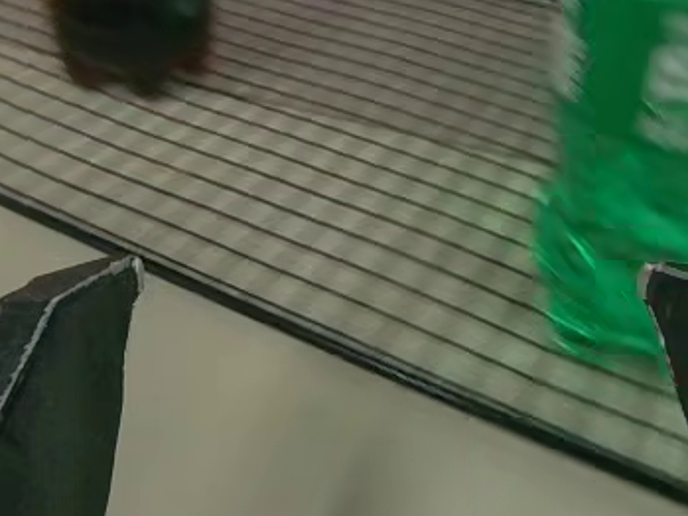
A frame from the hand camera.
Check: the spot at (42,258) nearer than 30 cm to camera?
Yes.
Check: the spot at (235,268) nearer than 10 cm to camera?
No.
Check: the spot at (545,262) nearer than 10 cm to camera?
No.
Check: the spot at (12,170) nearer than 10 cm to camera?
No.
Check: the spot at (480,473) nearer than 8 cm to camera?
No.
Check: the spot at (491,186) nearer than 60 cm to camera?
Yes.
